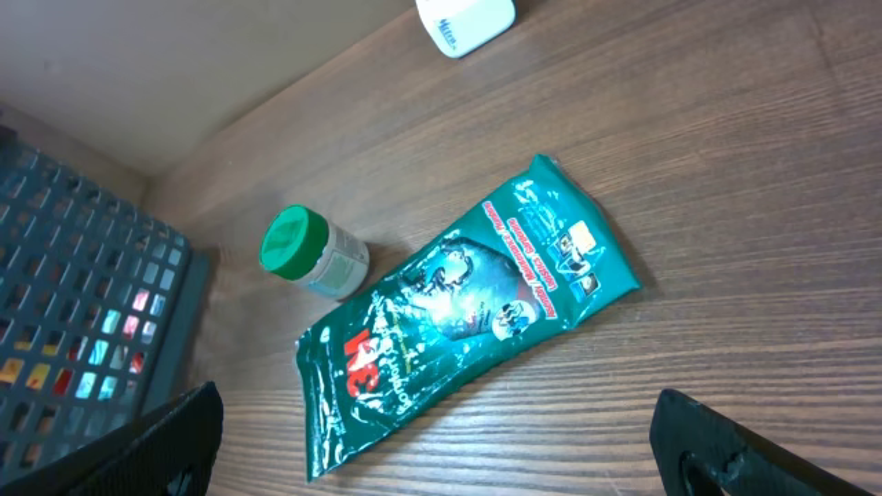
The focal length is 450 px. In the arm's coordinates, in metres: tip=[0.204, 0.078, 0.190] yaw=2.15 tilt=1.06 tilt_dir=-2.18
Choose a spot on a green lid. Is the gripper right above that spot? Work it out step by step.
Green lid: pixel (295, 240)
Going straight down, the gripper lands at: (642, 464)
Error right in the image ≈ -0.228 m
Error up in the image ≈ 0.176 m
Image right, in the arm's axes = (cos(yaw), sin(yaw)) = (cos(2.15), sin(2.15)) = (-0.547, 0.837)
Image up, in the arm's axes = (-sin(yaw), cos(yaw)) = (-0.837, -0.547)
Move = error right * image right + error up * image up = -0.228 * (-0.547, 0.837) + 0.176 * (-0.837, -0.547) = (-0.023, -0.287) m
Goal = tip + move = (0.204, 0.078) + (-0.023, -0.287) = (0.181, -0.209) m
Distance to move = sqrt((-0.023)^2 + (-0.287)^2) = 0.288 m
Lined up (within 0.02 m)? 0.288 >= 0.02, so no
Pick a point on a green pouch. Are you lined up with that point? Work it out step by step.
Green pouch: pixel (521, 270)
Going straight down, the gripper lands at: (642, 464)
Error right in the image ≈ -0.054 m
Error up in the image ≈ 0.128 m
Image right, in the arm's axes = (cos(yaw), sin(yaw)) = (cos(2.15), sin(2.15)) = (-0.547, 0.837)
Image up, in the arm's axes = (-sin(yaw), cos(yaw)) = (-0.837, -0.547)
Move = error right * image right + error up * image up = -0.054 * (-0.547, 0.837) + 0.128 * (-0.837, -0.547) = (-0.078, -0.115) m
Goal = tip + move = (0.204, 0.078) + (-0.078, -0.115) = (0.126, -0.037) m
Distance to move = sqrt((-0.078)^2 + (-0.115)^2) = 0.139 m
Lined up (within 0.02 m)? 0.139 >= 0.02, so no
